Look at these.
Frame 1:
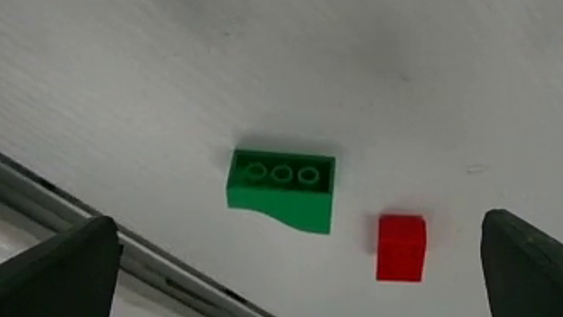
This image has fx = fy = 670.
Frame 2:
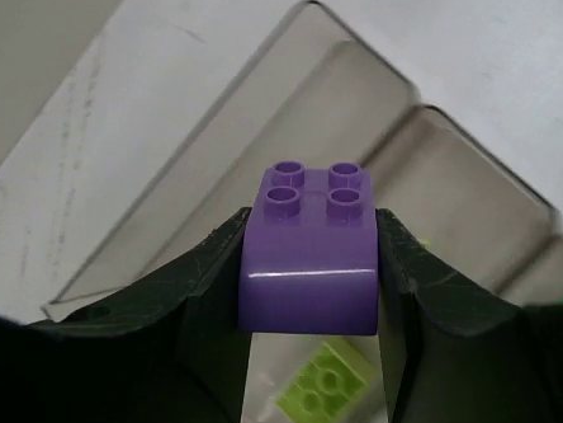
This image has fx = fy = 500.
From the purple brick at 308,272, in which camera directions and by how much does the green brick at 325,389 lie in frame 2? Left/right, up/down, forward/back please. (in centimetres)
right: 0.1 cm, down: 9.4 cm, forward: 15.3 cm

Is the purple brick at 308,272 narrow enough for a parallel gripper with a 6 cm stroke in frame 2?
yes

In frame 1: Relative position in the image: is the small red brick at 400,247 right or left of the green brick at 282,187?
right

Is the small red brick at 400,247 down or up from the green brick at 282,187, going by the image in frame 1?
down

